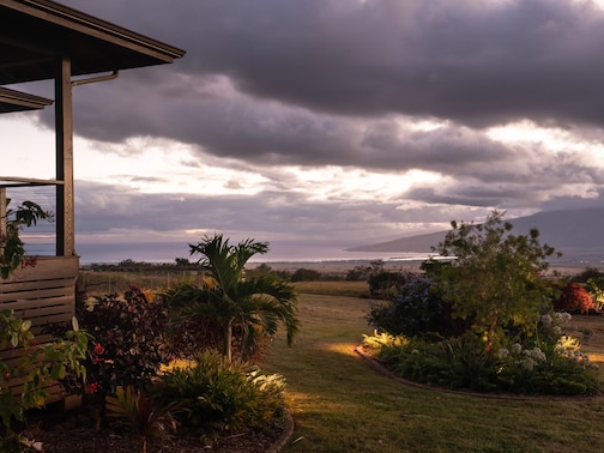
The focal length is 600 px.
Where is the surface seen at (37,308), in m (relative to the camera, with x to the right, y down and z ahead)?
(-3.30, 1.03, 7.35)

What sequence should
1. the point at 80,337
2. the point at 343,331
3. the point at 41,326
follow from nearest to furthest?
the point at 80,337, the point at 41,326, the point at 343,331

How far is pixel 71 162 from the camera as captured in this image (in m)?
7.95

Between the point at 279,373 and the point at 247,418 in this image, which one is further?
the point at 279,373

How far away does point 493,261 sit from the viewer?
10551 mm

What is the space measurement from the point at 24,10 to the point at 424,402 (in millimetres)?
7544

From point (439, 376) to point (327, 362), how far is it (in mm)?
2683

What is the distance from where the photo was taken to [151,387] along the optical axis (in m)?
7.27

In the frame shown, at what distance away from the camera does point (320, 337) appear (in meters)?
16.1

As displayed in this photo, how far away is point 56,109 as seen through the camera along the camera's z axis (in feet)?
25.7

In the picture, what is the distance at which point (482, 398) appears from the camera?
935cm

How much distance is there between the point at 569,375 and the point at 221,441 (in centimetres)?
638

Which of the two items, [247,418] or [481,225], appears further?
[481,225]

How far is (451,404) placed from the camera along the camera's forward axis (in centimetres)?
889

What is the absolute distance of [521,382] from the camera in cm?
976

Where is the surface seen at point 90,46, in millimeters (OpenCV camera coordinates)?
(-2899, -2469, 8137)

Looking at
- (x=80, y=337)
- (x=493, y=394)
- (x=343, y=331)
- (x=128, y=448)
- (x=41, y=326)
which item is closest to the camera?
(x=80, y=337)

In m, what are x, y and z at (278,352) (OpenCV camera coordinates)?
(-0.53, 2.87, 13.49)

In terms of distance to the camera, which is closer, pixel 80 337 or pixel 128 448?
pixel 80 337

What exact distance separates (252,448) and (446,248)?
617cm

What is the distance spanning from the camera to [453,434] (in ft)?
24.1

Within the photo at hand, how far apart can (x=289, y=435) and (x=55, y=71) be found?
5.72 metres

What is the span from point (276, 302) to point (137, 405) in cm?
292
